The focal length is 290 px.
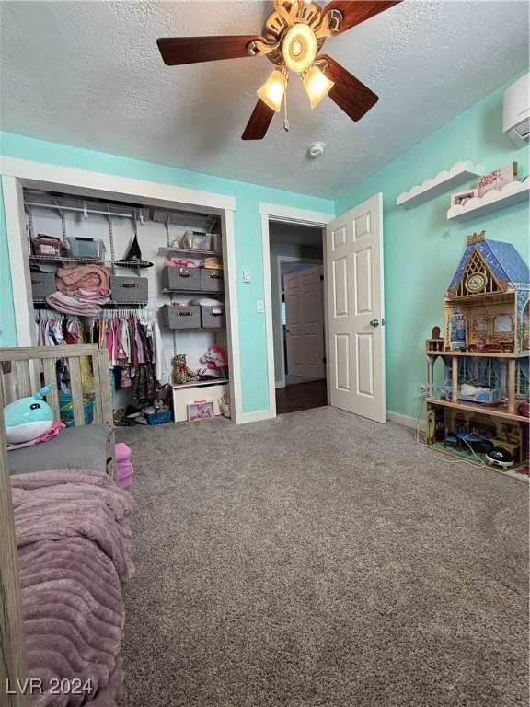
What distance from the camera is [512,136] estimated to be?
162 centimetres

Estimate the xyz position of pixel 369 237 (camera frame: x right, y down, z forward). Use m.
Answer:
(0.88, -0.99, 2.46)

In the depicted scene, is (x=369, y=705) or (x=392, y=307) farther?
(x=392, y=307)

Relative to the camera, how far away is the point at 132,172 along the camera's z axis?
230 cm

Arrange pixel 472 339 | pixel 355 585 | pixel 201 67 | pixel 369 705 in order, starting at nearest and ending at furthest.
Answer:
1. pixel 369 705
2. pixel 355 585
3. pixel 201 67
4. pixel 472 339

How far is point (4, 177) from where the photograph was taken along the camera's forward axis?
1.96 meters

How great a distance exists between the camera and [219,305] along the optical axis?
9.75 ft

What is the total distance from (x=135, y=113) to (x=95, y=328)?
1706mm

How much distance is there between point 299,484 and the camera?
61.4 inches

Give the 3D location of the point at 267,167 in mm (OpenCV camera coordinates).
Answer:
(19, -1562, 2436)

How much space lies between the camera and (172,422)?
2.86 metres

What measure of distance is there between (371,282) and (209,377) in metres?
1.85

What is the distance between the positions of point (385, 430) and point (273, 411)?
105 cm

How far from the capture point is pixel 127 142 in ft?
6.84

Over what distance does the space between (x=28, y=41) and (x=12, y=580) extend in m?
2.18

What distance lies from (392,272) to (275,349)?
2597mm

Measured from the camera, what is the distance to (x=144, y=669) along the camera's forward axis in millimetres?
709

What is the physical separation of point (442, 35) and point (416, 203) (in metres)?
0.96

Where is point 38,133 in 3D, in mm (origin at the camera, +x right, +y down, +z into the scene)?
(-1546, -1495, 1979)

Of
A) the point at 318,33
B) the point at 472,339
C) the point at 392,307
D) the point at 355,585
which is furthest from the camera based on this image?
the point at 392,307

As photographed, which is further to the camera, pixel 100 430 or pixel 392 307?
pixel 392 307

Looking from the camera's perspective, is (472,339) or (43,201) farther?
(43,201)

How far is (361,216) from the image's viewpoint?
2.54 metres
